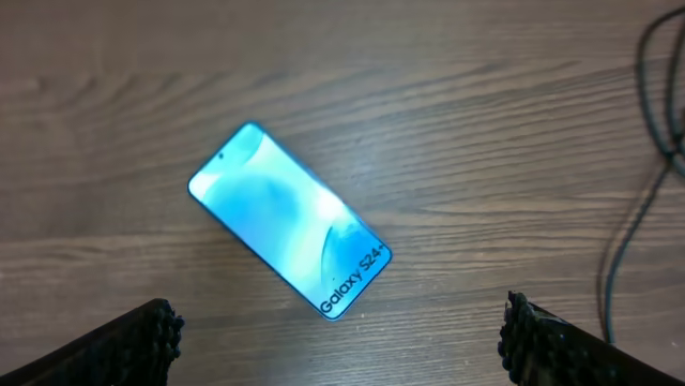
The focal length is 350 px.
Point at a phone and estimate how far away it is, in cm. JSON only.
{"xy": [290, 219], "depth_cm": 27.0}
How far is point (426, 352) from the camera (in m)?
0.29
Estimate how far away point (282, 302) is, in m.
0.28
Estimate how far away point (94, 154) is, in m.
0.27
